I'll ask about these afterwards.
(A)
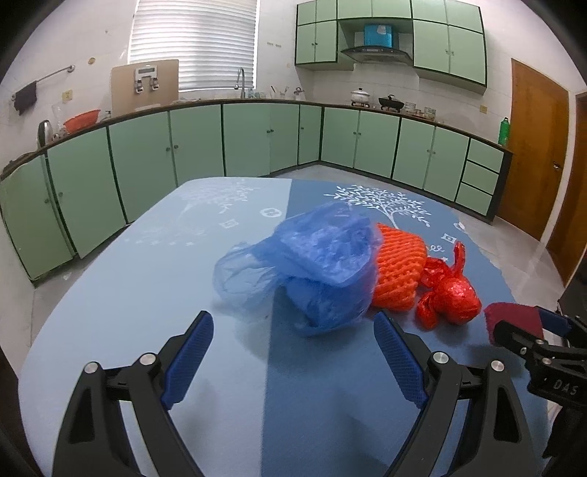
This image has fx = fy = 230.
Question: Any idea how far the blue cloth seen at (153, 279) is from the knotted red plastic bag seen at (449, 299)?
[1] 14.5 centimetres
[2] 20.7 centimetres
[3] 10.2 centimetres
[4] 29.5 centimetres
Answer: 4

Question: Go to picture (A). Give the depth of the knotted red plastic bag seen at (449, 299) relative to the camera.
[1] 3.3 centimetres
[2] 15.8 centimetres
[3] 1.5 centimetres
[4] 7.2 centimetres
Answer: 2

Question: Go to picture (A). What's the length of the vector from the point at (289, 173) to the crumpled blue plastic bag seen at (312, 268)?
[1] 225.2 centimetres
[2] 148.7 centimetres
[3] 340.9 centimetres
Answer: 1

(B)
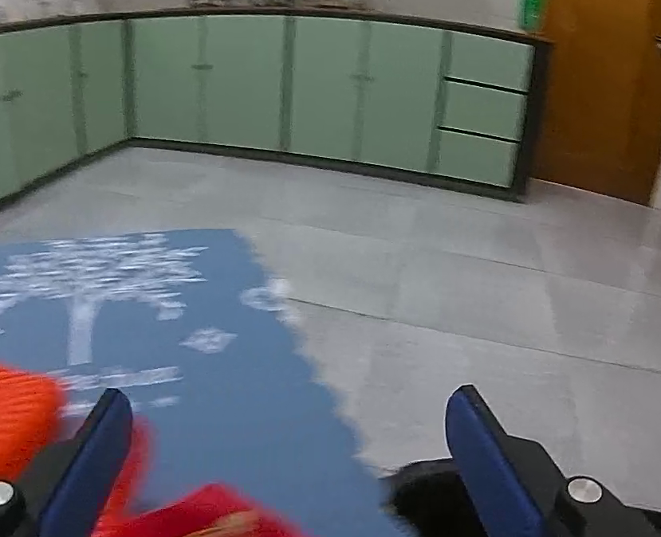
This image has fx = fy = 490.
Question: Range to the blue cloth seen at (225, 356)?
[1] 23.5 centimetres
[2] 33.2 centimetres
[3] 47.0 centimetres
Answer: 2

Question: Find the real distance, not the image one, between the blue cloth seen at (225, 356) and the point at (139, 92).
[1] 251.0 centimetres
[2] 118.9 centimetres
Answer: 1

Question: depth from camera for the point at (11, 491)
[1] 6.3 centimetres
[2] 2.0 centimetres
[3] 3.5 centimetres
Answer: 1

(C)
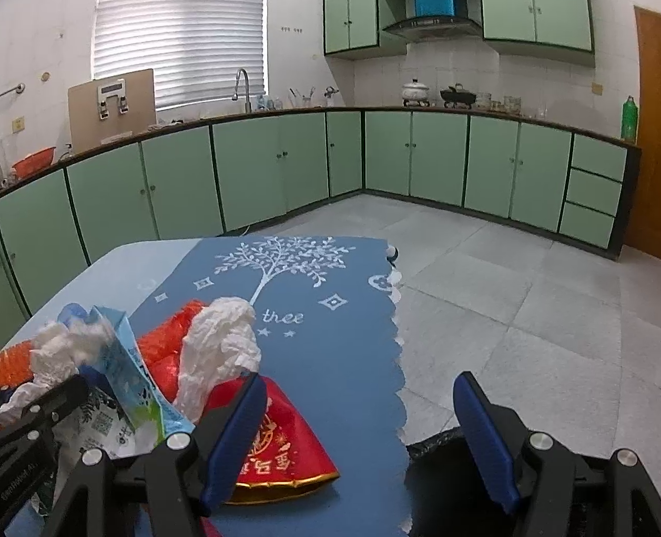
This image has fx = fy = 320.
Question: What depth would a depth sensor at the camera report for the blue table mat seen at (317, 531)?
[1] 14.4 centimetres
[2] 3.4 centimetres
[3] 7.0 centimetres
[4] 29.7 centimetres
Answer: 1

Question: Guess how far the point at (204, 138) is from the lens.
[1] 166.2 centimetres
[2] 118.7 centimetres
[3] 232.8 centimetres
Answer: 1

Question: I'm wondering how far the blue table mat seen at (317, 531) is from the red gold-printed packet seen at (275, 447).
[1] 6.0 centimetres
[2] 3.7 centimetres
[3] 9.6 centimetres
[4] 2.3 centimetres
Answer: 1

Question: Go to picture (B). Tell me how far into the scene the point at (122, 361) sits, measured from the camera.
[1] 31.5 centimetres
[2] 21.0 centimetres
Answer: 1

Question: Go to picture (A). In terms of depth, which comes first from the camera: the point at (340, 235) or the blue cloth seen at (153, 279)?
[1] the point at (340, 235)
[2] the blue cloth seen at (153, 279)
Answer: 1

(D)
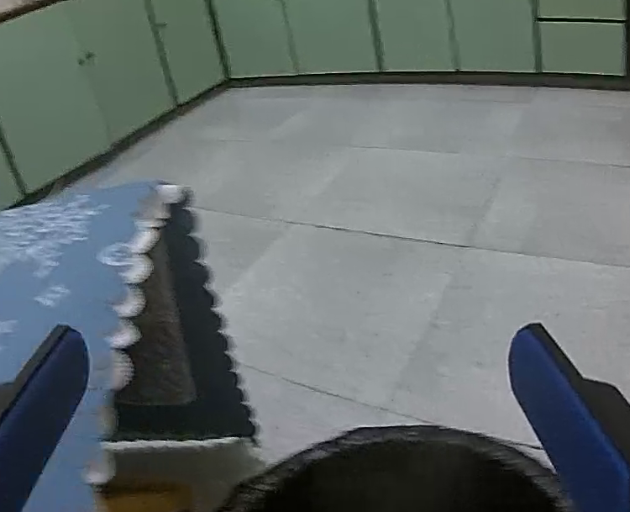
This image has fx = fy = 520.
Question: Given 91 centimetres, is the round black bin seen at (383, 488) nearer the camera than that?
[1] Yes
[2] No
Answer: 1

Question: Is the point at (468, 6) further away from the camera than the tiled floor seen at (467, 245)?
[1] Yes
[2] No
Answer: 1

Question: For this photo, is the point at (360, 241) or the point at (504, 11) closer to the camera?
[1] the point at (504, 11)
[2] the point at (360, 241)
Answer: 2

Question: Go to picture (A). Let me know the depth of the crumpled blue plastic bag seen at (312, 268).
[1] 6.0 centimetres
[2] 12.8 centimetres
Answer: 2

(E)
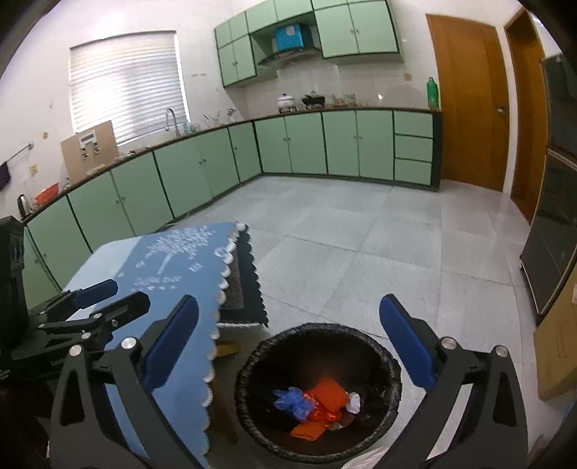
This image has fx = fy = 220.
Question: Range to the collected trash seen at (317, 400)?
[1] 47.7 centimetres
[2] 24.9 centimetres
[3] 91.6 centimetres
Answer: 1

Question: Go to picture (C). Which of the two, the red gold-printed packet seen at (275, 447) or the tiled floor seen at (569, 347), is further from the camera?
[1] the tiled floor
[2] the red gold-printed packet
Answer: 1

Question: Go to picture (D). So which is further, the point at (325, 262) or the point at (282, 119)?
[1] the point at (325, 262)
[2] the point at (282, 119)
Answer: 2

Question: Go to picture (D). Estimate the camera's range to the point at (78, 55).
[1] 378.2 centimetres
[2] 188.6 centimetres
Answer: 2

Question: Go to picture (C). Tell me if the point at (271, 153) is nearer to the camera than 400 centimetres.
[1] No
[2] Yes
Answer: 2

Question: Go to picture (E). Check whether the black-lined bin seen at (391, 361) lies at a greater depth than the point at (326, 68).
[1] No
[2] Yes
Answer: 1

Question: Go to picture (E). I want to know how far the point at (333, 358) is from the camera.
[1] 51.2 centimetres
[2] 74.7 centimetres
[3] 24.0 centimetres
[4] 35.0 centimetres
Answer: 1

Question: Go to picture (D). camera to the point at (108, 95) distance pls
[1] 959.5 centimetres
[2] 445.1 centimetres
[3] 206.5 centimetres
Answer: 3

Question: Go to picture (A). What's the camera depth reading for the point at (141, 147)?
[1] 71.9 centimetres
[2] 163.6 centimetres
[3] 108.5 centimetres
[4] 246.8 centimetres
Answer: 3

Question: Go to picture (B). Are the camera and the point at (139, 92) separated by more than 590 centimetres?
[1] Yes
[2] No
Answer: 2

